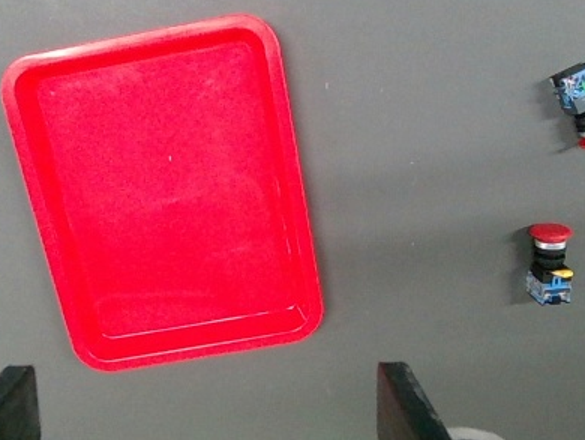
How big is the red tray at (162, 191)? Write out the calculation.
Physical size ~ 33.6 cm
Edge pixels: (133, 35), (196, 356)
Size in the image = sqrt((196 - 133)**2 + (356 - 35)**2) = 327 px
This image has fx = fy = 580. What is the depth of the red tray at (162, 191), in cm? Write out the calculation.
Depth = focal length * physical size / size in the image = 580 * 33.6 / 327 = 59.6 cm
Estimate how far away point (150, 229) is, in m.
0.607
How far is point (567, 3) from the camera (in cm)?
55.0
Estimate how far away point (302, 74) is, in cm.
56.8
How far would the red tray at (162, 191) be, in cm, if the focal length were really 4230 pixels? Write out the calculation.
Depth = focal length * physical size / size in the image = 4230 * 33.6 / 327 = 434.6 cm
